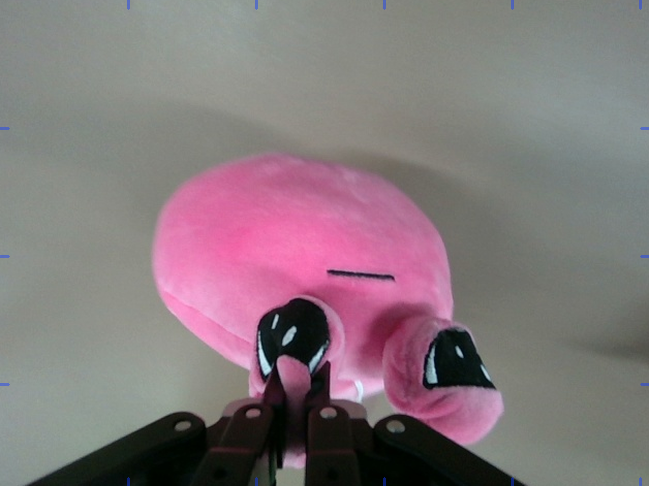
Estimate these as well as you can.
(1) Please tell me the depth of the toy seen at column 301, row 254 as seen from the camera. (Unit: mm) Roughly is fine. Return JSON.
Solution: {"answer_mm": 193}
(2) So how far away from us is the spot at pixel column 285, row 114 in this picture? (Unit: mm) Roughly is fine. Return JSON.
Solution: {"answer_mm": 404}
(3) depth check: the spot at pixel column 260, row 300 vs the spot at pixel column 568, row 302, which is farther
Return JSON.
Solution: {"answer": "spot at pixel column 568, row 302"}
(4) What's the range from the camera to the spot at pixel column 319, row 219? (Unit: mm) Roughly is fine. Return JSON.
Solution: {"answer_mm": 204}
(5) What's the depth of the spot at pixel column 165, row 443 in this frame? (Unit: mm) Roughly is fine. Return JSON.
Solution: {"answer_mm": 102}
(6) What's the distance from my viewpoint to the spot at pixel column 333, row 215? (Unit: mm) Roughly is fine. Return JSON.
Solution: {"answer_mm": 205}
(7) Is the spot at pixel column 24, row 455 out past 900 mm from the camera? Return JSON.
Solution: {"answer": false}
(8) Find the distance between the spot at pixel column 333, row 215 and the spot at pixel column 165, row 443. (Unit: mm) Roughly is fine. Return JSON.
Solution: {"answer_mm": 130}
